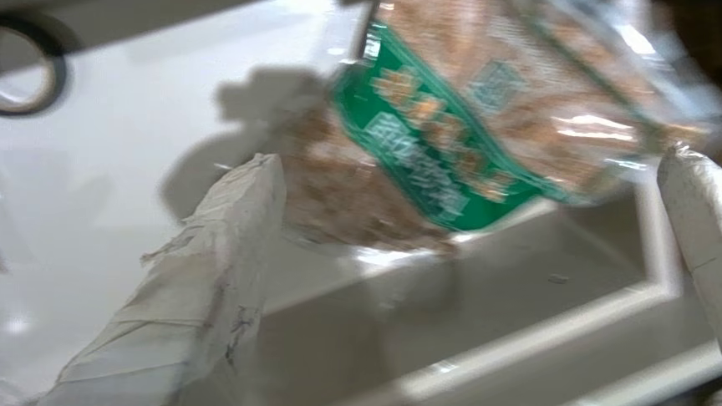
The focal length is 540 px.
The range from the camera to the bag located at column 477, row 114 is 12 inches.
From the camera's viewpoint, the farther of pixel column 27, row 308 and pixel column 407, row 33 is pixel column 27, row 308.
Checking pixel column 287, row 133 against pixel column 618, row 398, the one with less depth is pixel column 618, row 398.
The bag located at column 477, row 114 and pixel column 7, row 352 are 16 inches apart.
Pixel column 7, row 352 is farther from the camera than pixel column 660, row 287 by 4 inches.
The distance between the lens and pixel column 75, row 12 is 15 inches.
